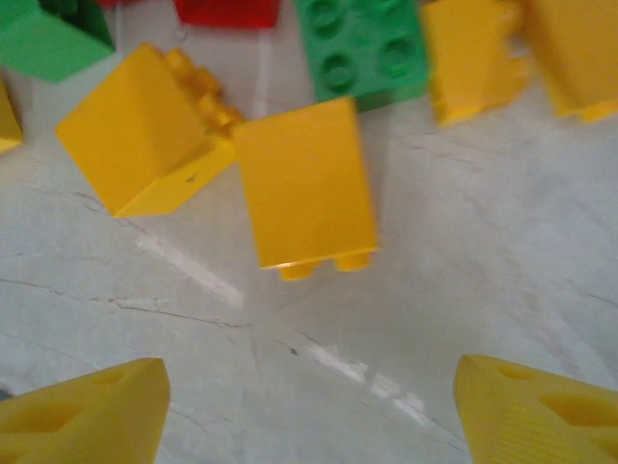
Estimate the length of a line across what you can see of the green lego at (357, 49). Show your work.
Real span ≈ 3.1 cm
Opposite edges: (307, 59), (422, 38)
Span in the image = √((422 − 307)² + (59 − 38)²) = 117 px
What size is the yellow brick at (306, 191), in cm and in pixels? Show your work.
Real span ≈ 3.9 cm
Opposite edges: (291, 111), (321, 262)
Span in the image = √((321 − 291)² + (262 − 111)²) = 154 px
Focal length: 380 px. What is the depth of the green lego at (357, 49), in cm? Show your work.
Distance = focal length × real span / span in the image = 380 × 3.1 / 117 = 10.1 cm
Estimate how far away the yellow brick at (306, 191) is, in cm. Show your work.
Distance = focal length × real span / span in the image = 380 × 3.9 / 154 = 9.6 cm
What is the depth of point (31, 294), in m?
0.152
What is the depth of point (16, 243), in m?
0.151
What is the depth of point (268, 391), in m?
0.136
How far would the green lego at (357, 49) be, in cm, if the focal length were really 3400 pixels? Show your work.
Distance = focal length × real span / span in the image = 3400 × 3.1 / 117 = 90.1 cm
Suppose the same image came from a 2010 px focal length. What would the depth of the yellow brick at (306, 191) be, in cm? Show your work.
Distance = focal length × real span / span in the image = 2010 × 3.9 / 154 = 50.9 cm
